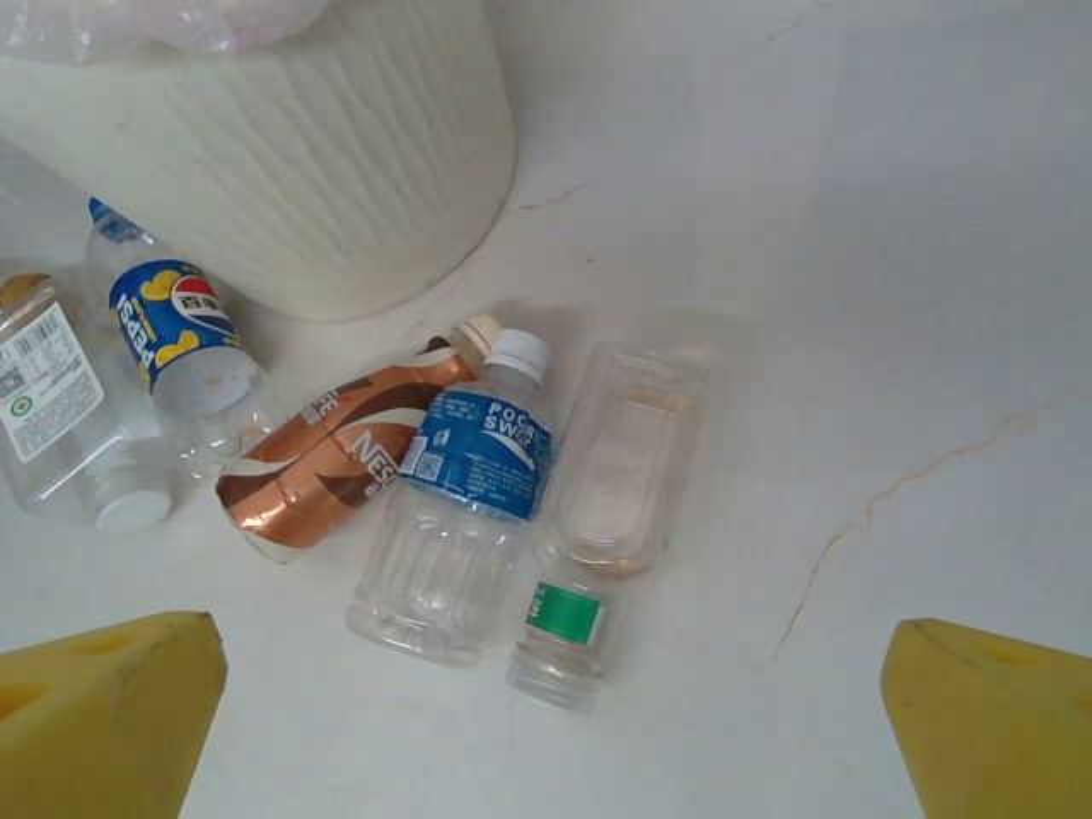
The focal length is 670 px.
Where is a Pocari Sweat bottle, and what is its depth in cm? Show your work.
Location: (461, 512)
Edges: (406, 652), (527, 333)
Size in pixels = √((527 - 406)² + (652 - 333)²) = 341 px
Real size ≈ 15.7 cm
Depth = focal length × real size / size in pixels = 670 × 15.7 / 341 = 30.8 cm
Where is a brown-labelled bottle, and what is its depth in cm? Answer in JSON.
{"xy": [333, 470], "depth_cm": 31.8}
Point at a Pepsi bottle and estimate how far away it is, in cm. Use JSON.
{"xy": [180, 333], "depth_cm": 36.3}
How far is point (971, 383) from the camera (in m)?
0.324
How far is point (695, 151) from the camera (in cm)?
40.1
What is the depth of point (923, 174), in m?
0.365
